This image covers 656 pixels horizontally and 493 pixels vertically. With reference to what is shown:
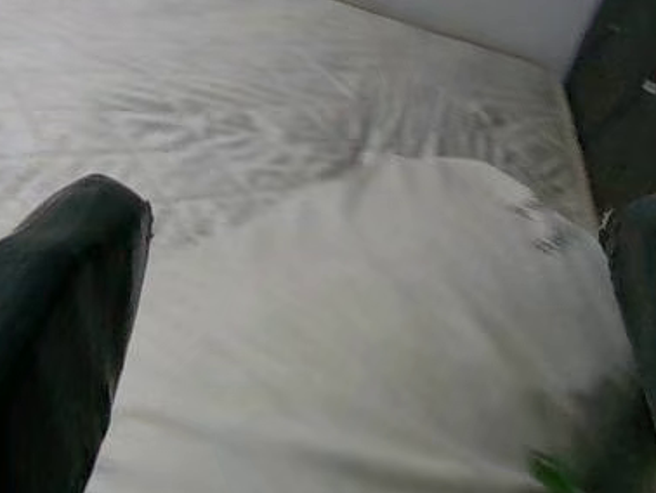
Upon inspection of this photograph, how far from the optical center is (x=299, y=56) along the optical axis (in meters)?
1.140

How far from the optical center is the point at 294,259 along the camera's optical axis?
0.497m

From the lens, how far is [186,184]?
0.800m

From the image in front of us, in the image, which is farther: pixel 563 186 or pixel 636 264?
pixel 563 186

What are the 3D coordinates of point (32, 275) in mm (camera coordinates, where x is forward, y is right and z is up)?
(70, -29, -3)

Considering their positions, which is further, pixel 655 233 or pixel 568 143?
pixel 568 143

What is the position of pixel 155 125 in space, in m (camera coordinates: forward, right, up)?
(0.876, -0.215, 0.151)

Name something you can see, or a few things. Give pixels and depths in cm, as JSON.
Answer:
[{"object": "pillow", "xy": [356, 351], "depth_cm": 43.6}]

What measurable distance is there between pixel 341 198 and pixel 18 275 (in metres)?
0.517

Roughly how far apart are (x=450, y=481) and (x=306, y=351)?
0.350 feet

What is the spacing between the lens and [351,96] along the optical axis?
1.076 m

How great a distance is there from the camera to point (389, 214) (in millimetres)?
571

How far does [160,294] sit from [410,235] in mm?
194

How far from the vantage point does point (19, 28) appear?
97.1 centimetres

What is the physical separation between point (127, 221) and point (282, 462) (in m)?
0.304

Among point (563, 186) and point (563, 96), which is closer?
point (563, 186)

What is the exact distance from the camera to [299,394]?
1.324ft

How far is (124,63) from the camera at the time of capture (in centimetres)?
97.6
